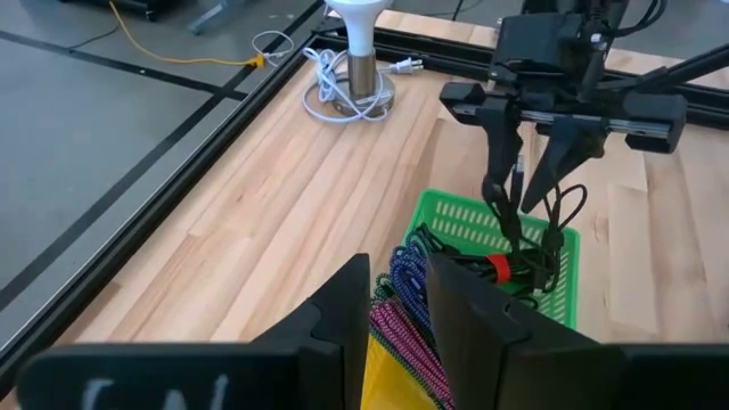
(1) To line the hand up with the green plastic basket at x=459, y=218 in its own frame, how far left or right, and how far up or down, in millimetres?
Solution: In the tool frame, pointing the fingers straight at the green plastic basket at x=459, y=218 calls for a shift of 84 millimetres right and 84 millimetres down.
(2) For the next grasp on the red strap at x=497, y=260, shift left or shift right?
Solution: The red strap at x=497, y=260 is positioned to the gripper's right.
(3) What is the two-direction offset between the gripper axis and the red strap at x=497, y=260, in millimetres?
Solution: The sideways and vertical offset from the gripper's axis to the red strap at x=497, y=260 is 108 millimetres right and 105 millimetres down.
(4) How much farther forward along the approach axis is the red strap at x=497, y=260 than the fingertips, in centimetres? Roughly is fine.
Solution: The forward distance from the fingertips along the tool axis to the red strap at x=497, y=260 is 21 centimetres.
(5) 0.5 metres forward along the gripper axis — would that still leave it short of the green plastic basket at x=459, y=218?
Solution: No.
